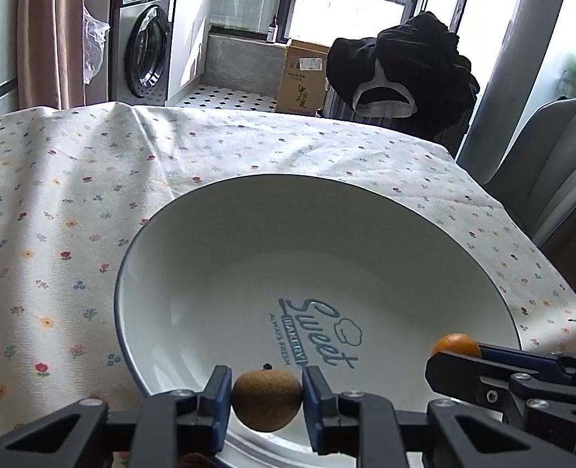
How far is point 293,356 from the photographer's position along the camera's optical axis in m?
0.198

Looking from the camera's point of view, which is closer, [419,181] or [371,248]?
[371,248]

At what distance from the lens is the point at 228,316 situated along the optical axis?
0.208 meters

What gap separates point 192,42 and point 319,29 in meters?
0.877

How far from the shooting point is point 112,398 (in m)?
0.161

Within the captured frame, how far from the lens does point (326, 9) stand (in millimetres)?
2466

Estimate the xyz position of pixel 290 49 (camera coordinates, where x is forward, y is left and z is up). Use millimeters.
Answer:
(2262, -26, 1090)

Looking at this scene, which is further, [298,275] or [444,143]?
[444,143]

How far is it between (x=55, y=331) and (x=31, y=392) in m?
0.038

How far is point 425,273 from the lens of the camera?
0.813ft

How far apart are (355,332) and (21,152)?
1.038 ft

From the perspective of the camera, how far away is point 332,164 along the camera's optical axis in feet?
1.269

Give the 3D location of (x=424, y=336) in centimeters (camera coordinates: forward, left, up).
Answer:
(22.4, -7.9, -5.8)

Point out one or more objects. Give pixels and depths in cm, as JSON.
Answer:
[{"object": "brown kiwi-like fruit", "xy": [266, 400], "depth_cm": 12.2}, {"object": "white bowl", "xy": [412, 218], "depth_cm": 26.5}]

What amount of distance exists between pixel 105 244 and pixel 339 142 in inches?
10.97

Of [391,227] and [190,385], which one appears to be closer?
[190,385]

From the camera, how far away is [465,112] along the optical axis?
1099 millimetres

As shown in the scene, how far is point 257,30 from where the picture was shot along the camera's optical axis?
2605mm
